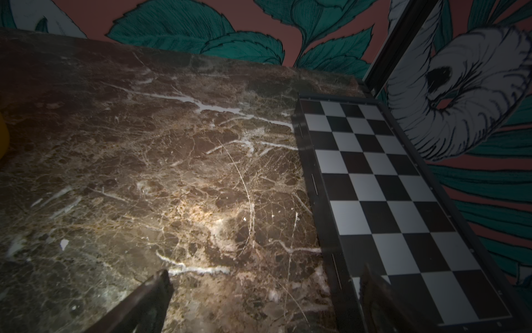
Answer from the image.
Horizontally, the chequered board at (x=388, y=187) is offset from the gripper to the right.
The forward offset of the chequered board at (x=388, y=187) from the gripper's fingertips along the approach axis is nine centimetres.
